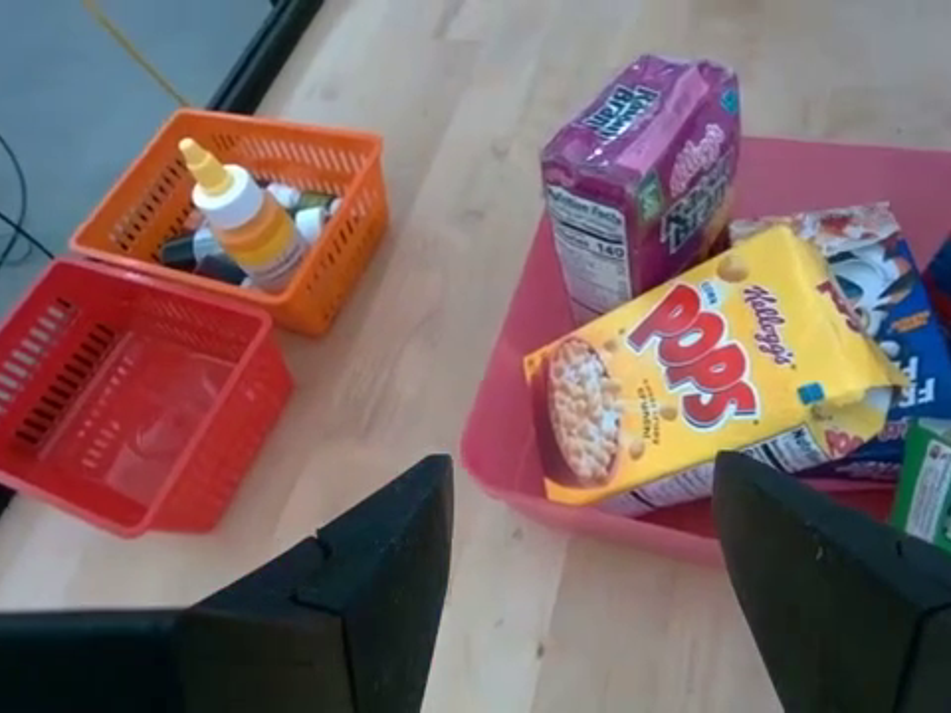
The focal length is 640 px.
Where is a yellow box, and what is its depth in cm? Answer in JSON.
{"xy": [728, 365], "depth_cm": 22.5}
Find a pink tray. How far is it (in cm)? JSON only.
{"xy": [803, 177], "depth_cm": 29.4}
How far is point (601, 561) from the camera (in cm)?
27.5
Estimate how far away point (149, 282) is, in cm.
32.2
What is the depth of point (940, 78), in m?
0.371
